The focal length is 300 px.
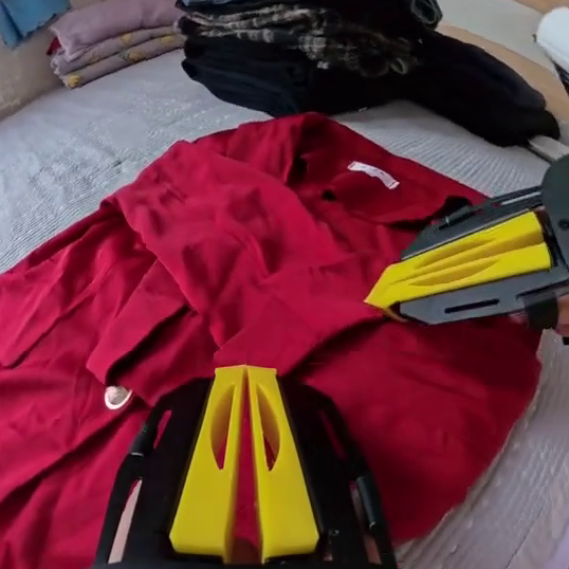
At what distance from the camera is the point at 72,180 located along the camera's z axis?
473 millimetres

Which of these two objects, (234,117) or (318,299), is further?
(234,117)

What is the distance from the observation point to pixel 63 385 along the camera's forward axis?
21.1cm

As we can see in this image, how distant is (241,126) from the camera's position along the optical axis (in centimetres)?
42.9

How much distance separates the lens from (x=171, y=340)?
8.98 inches

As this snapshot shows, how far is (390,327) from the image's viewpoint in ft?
0.77

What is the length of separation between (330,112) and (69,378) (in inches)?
24.81

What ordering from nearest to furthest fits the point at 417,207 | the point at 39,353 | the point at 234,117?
the point at 39,353
the point at 417,207
the point at 234,117

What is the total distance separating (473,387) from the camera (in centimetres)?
19.6

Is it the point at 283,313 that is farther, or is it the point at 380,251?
the point at 380,251

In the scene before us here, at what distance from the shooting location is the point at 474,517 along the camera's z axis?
15.8cm

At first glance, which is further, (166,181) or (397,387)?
(166,181)

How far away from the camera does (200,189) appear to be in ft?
1.19

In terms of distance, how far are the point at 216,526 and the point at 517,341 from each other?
27.3cm

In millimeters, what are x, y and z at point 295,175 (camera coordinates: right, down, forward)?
(16, -144, 387)

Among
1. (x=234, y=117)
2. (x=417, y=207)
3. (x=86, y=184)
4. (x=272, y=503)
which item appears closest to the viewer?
(x=272, y=503)

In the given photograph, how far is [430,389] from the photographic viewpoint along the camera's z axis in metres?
0.20

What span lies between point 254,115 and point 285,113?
0.07 m

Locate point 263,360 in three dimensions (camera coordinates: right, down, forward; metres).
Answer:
(-0.015, 0.055, 0.214)

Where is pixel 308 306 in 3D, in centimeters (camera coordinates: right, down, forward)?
(2.0, 1.7, 24.8)

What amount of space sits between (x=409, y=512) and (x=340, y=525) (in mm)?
140

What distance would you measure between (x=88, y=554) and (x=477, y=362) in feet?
1.11

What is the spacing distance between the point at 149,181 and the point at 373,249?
0.30 metres
